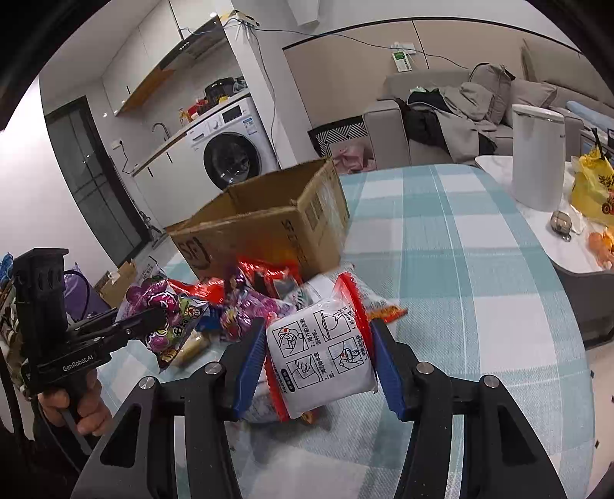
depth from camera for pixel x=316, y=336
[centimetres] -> ~10.6 cm
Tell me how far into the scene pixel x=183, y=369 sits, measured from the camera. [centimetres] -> ~24.3 cm
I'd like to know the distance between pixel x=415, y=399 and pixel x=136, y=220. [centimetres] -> ~321.1 cm
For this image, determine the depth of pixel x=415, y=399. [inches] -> ~2.4 in
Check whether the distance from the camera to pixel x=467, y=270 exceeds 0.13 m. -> yes
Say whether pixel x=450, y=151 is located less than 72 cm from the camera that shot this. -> no
